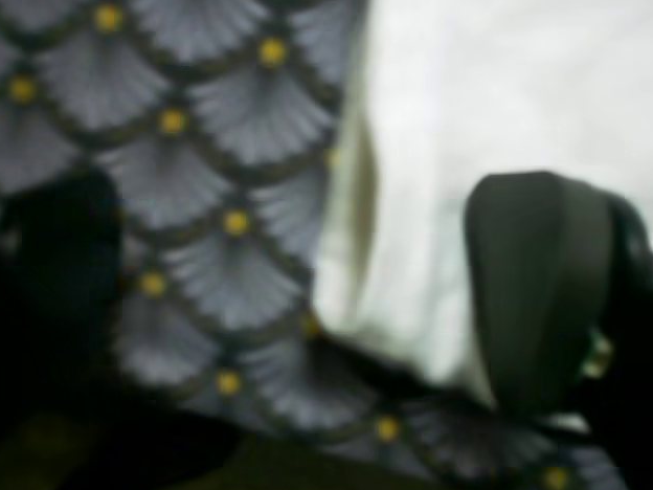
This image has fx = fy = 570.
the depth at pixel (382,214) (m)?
approximately 0.116 m
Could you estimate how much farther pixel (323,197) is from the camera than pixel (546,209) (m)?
approximately 0.052 m
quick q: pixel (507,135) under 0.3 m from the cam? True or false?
true
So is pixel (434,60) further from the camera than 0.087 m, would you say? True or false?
true
